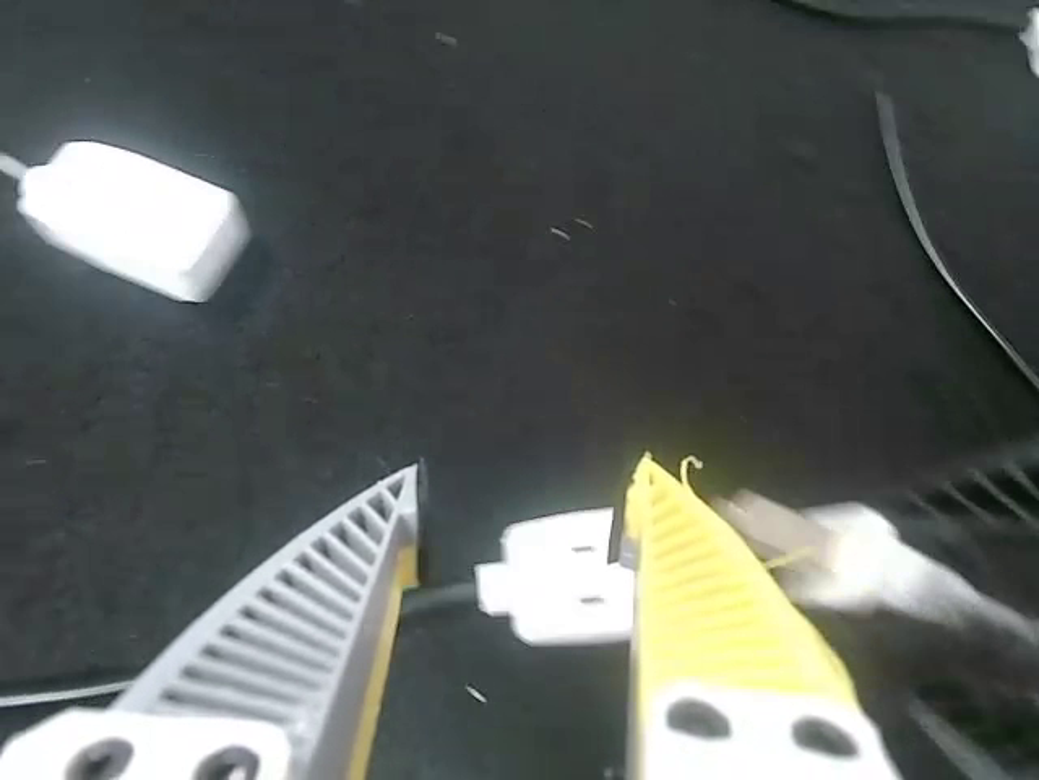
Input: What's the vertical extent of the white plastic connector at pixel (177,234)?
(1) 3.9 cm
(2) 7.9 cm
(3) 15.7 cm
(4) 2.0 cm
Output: (4) 2.0 cm
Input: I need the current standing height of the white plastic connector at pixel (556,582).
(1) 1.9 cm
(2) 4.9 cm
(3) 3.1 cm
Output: (1) 1.9 cm
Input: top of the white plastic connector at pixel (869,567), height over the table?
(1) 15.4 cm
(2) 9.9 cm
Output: (2) 9.9 cm
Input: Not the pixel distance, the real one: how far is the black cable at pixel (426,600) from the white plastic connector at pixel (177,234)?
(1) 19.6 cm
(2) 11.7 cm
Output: (2) 11.7 cm
